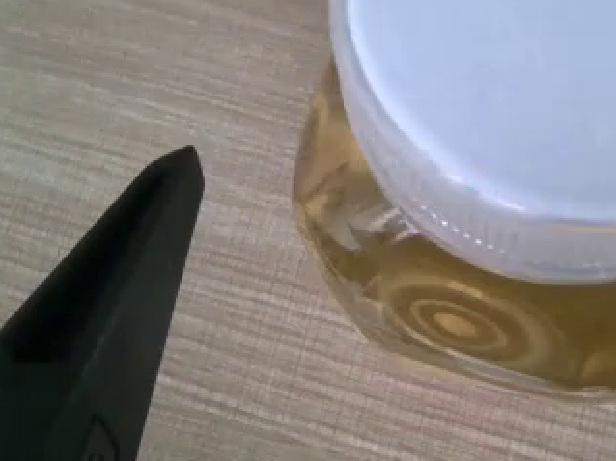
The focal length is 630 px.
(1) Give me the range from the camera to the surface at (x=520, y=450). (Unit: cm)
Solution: 18.7cm
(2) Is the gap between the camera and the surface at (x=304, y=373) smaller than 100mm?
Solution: Nope
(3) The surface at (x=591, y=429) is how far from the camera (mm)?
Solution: 184mm
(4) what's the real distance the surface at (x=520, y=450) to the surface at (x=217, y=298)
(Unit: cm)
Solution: 10.8cm
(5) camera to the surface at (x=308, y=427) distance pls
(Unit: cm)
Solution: 20.4cm
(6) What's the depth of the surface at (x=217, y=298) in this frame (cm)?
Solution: 22.0cm
